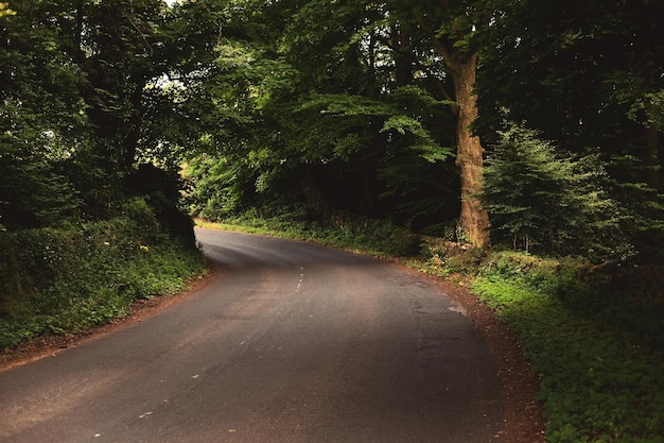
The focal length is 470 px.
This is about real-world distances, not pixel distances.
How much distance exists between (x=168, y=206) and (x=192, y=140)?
2.66 meters

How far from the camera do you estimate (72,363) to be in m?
7.63

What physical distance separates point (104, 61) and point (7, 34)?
15.6 feet

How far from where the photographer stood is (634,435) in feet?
14.8

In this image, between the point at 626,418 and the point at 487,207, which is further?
the point at 487,207

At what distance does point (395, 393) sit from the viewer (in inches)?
244

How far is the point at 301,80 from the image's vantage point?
64.7 feet

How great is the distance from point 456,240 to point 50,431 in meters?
15.0

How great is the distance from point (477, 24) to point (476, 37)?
353cm

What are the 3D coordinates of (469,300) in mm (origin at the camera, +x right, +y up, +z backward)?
(3460, -1977, -11961)

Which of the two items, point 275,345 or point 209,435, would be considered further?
point 275,345

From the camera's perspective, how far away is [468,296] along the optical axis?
40.5 ft

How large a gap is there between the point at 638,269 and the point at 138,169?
1639 centimetres

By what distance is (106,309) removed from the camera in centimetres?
1052

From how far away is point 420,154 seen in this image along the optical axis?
16.5 meters

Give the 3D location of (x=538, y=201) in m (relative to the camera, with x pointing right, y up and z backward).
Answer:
(5.76, 0.56, -13.27)

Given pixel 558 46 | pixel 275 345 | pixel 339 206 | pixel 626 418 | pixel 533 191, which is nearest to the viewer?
pixel 626 418

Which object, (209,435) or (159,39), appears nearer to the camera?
(209,435)

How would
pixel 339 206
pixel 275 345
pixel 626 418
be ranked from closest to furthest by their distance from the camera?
pixel 626 418 < pixel 275 345 < pixel 339 206

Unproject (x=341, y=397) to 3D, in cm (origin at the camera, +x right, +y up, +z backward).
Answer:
(12, -226, -609)

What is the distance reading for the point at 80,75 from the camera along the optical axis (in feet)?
39.8

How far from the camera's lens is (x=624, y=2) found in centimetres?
575

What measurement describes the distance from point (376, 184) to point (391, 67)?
801 cm
